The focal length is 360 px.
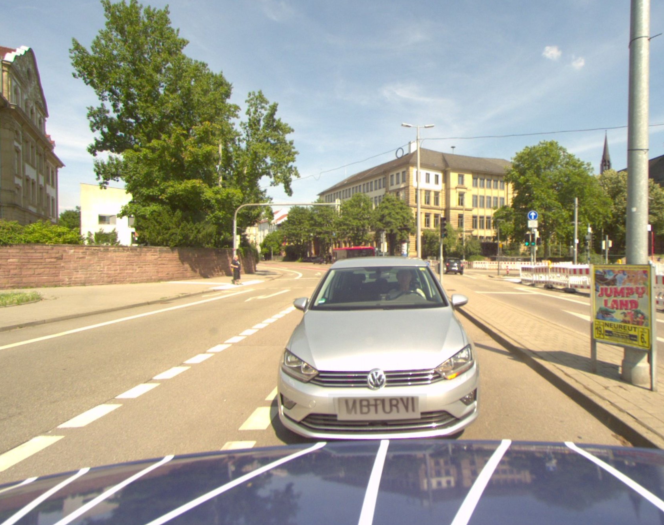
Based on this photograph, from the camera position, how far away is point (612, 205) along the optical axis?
1946 inches

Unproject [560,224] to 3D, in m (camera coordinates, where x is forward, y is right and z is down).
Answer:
(50.21, 35.31, -5.89)

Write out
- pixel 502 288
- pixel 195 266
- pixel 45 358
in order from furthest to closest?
pixel 195 266 > pixel 502 288 > pixel 45 358

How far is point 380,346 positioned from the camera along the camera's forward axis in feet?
9.98

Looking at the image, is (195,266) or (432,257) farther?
(432,257)

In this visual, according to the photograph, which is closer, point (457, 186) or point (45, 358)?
point (45, 358)

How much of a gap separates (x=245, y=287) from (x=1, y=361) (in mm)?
16042

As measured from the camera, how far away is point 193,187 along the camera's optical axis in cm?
2468

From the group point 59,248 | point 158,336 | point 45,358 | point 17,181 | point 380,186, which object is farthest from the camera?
point 380,186

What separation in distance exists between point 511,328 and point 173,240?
78.1 feet

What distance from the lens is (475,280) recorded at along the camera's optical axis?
966 inches

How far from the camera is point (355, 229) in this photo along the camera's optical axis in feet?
237

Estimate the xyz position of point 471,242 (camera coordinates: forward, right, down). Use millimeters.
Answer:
(57240, 23872, -3317)

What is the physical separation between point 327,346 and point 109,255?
23290mm

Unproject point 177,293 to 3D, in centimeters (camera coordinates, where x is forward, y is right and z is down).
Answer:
(1851, -706, 147)

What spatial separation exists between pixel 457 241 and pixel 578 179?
2133 centimetres

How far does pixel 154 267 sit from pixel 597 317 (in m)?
25.6

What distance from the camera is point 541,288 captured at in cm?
1777

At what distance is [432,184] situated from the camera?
6953cm

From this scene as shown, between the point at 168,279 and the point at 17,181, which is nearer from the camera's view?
the point at 168,279

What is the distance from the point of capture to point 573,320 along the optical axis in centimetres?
827

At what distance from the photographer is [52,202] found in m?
57.4

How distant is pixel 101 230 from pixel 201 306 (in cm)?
6772
